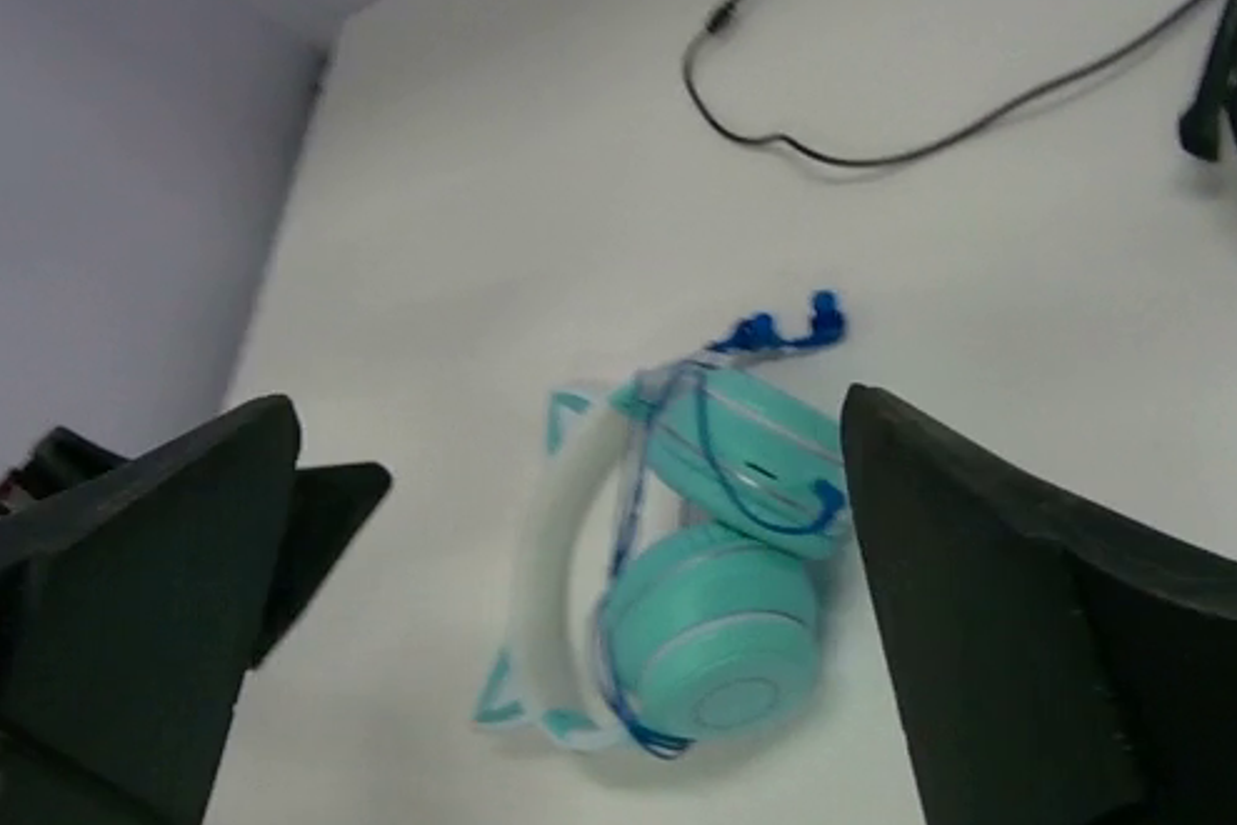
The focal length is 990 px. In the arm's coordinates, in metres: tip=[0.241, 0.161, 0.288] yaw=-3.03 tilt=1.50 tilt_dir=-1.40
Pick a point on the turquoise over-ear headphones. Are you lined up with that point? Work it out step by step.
Turquoise over-ear headphones: pixel (705, 618)
Where the gripper would land if lowered vertically: (1137, 698)
Gap right in the picture ~ -0.116 m
Gap up in the picture ~ 0.034 m
Picture right, in the arm's axes = (cos(yaw), sin(yaw)) = (cos(-3.03), sin(-3.03)) = (-0.994, -0.111)
Picture up, in the arm's axes = (-sin(yaw), cos(yaw)) = (0.111, -0.994)
Move = gap right * picture right + gap up * picture up = -0.116 * (-0.994, -0.111) + 0.034 * (0.111, -0.994) = (0.119, -0.021) m
New position = tip + move = (0.241, 0.161) + (0.119, -0.021) = (0.360, 0.140) m
Distance to move = sqrt(0.119**2 + (-0.021)**2) = 0.121 m
Lined up (within 0.02 m)? 0.121 >= 0.02, so no
